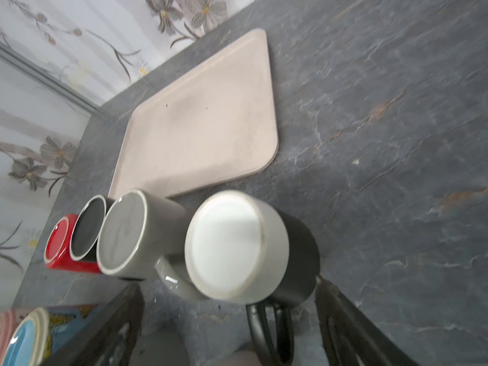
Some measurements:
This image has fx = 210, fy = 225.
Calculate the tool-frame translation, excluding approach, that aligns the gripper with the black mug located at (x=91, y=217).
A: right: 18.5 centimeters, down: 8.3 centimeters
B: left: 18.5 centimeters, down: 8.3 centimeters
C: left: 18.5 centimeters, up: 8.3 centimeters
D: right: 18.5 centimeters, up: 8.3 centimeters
B
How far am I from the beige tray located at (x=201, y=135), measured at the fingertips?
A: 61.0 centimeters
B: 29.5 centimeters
B
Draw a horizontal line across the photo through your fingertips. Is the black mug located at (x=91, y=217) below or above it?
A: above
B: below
A
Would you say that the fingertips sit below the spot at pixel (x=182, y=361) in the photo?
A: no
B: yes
A
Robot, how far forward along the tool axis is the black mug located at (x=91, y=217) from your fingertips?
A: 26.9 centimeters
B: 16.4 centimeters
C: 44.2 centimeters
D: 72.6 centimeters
B
